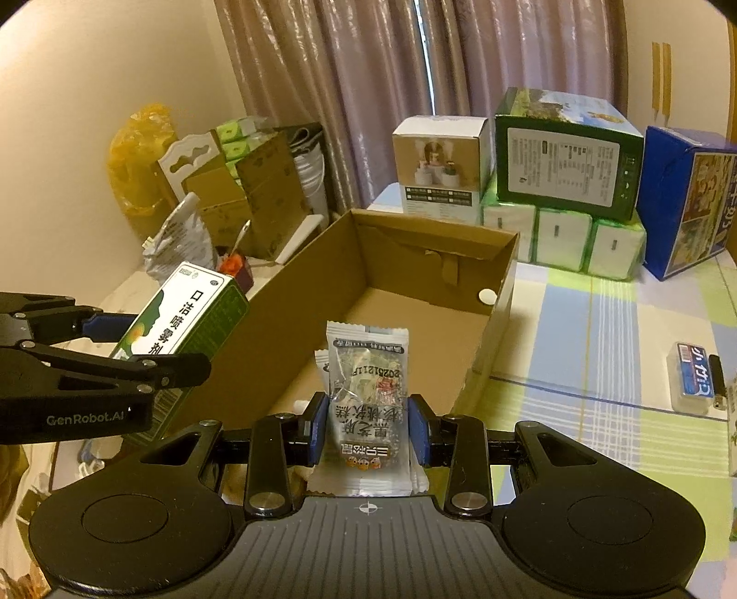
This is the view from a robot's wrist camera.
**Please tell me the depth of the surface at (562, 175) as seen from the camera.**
0.4 m.

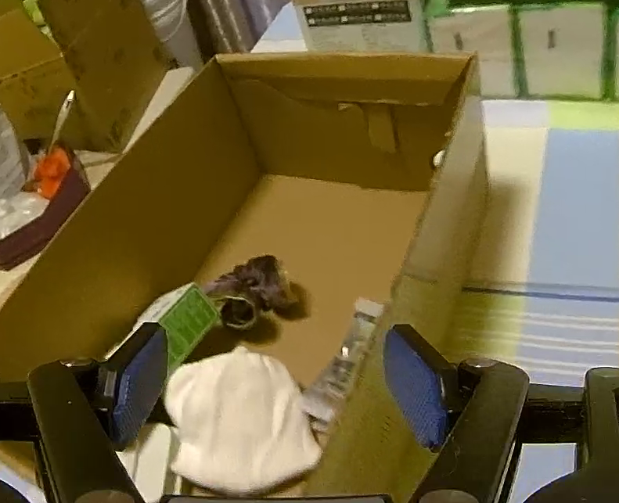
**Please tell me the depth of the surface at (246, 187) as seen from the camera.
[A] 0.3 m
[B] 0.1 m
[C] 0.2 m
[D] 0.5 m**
[D] 0.5 m

